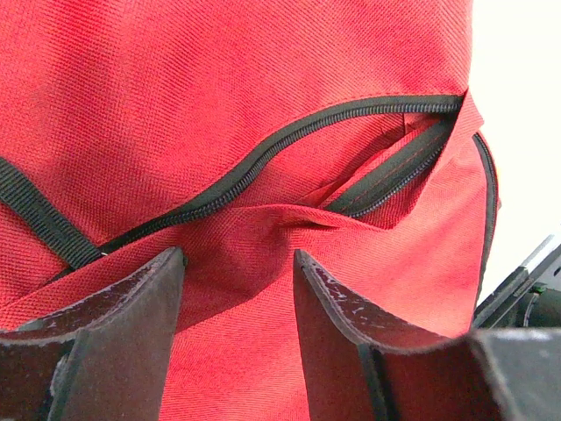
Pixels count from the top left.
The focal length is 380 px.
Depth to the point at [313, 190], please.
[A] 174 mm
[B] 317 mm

[A] 174 mm

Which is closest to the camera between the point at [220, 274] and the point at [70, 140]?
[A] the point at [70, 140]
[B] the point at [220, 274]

[A] the point at [70, 140]

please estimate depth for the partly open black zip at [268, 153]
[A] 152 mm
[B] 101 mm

[A] 152 mm

